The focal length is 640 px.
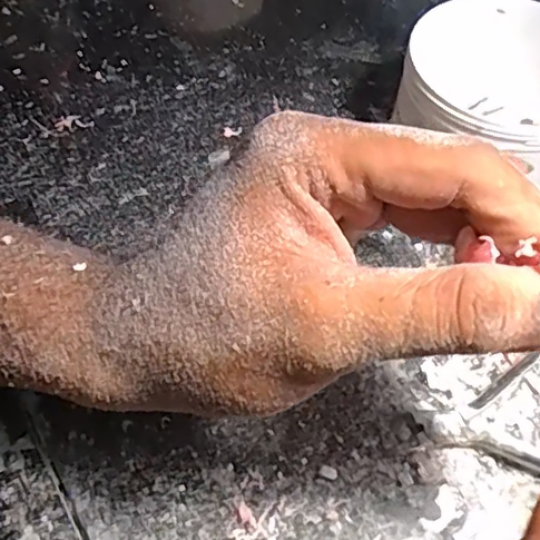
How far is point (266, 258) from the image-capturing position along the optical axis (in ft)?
0.525

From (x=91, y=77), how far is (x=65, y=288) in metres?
0.211

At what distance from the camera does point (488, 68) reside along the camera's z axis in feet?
1.116

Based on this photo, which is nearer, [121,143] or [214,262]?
[214,262]

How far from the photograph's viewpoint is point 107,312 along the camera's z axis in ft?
0.616

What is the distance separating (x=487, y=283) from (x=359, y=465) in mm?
132

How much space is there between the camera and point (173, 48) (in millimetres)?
380

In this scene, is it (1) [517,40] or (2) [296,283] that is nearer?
(2) [296,283]

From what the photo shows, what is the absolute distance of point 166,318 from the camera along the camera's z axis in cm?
17.4

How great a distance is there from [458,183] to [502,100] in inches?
9.00

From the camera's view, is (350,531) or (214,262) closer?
(214,262)

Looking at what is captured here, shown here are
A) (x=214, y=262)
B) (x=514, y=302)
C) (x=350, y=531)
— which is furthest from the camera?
(x=350, y=531)

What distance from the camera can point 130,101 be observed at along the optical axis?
0.356 meters

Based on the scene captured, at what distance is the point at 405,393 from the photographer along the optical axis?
0.269m

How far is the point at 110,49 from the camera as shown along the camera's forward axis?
14.99 inches

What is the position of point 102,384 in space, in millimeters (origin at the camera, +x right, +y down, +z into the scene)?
(-49, 33, 190)

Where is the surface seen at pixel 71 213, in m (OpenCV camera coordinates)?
(-0.100, -0.029, 0.314)

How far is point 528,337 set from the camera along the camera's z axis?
14.6cm

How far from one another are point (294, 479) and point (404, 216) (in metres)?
0.120

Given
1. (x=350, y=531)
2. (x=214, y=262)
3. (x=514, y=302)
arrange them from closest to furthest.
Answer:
(x=514, y=302), (x=214, y=262), (x=350, y=531)

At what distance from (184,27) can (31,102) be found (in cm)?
10.7

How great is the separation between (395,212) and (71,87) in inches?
10.10

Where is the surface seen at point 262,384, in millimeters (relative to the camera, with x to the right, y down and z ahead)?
(-2, 29, 165)
